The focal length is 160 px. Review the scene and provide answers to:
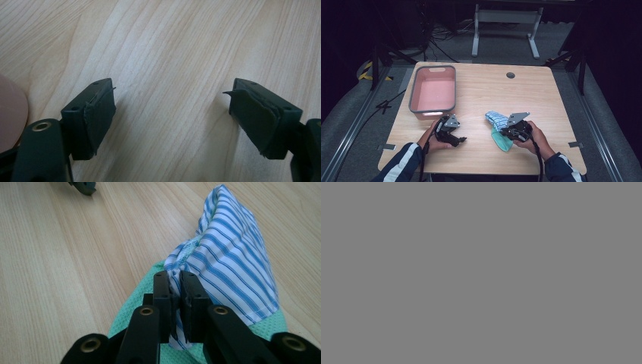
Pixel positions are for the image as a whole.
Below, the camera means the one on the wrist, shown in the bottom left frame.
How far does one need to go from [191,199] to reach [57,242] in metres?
0.16

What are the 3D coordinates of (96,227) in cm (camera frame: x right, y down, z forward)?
(-6.9, -5.0, 17.9)

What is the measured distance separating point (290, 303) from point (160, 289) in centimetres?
14.5

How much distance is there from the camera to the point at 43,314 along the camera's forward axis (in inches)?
5.68

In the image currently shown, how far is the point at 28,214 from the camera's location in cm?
18.1

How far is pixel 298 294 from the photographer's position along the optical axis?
15.9 centimetres

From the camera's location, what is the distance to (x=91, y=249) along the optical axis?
169mm

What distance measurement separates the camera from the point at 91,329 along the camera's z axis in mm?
142

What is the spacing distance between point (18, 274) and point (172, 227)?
0.16m

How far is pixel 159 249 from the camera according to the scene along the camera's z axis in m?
0.17

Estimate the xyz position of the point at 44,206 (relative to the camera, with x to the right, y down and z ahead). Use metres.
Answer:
(-0.132, -0.076, 0.186)

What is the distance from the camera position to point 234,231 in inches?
4.87

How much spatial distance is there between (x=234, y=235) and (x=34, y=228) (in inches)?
7.80

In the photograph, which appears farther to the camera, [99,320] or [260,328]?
[99,320]

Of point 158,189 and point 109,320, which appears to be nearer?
point 109,320

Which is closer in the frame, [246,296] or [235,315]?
[235,315]

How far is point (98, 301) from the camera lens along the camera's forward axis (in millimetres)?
150
